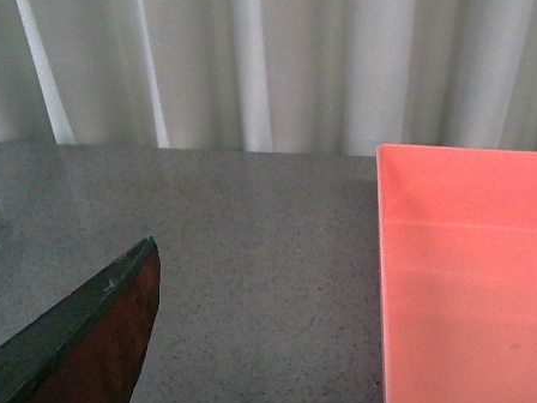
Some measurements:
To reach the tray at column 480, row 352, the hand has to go right.
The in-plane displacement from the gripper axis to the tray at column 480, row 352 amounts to 13.8 centimetres to the right and 29.0 centimetres down.
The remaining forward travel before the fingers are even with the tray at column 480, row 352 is 19.2 centimetres.
